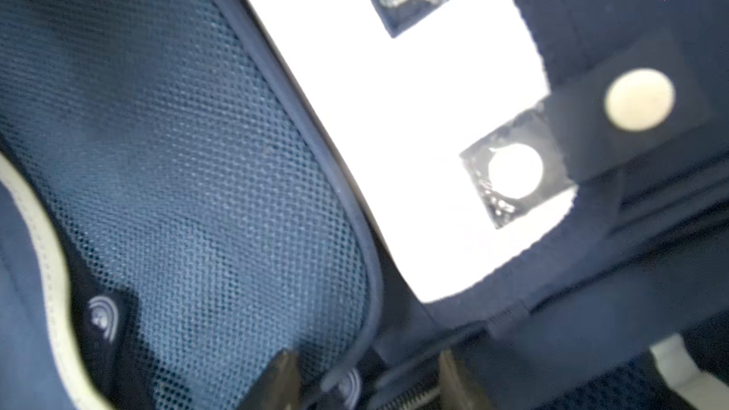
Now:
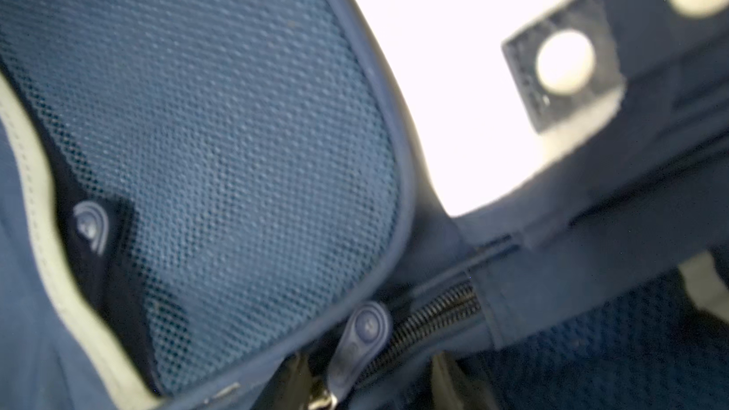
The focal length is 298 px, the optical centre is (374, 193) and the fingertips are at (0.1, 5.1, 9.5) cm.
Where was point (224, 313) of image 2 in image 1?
[221, 390]
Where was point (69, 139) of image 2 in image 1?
[83, 237]
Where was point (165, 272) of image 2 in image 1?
[168, 354]
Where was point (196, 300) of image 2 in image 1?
[196, 379]
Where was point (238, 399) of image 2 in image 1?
out of view
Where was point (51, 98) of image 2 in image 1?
[67, 201]
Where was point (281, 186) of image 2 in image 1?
[269, 279]
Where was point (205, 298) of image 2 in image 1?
[204, 376]
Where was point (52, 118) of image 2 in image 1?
[69, 219]
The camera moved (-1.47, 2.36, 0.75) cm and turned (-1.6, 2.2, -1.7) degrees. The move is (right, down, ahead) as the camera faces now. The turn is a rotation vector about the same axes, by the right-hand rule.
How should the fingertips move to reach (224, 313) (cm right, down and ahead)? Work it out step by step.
In image 1: (221, 390)
Lens distortion: small, but non-square pixels can throw off triangulation
Depth ≈ 9.0 cm
Right of the camera ≈ -4.6 cm
Down from the camera ≈ 3.4 cm
Offset = (right, down, depth) − fingertips = (-4.6, 3.4, 9.0) − (0.1, 5.1, 9.5) = (-4.7, -1.7, -0.5) cm
If I closed now, would that point be between the fingertips? maybe
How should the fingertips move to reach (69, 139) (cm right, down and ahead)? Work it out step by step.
In image 1: (83, 237)
Lens distortion: small, but non-square pixels can throw off triangulation
Depth ≈ 8.8 cm
Right of the camera = (x − centre x) × depth ÷ focal length = (69 − 374) × 8.8 ÷ 298 = -9.0 cm
Down from the camera = (y − centre y) × depth ÷ focal length = (139 − 193) × 8.8 ÷ 298 = -1.6 cm
Offset = (right, down, depth) − fingertips = (-9.0, -1.6, 8.8) − (0.1, 5.1, 9.5) = (-9.1, -6.7, -0.7) cm
If I closed now, would that point be between the fingertips? no
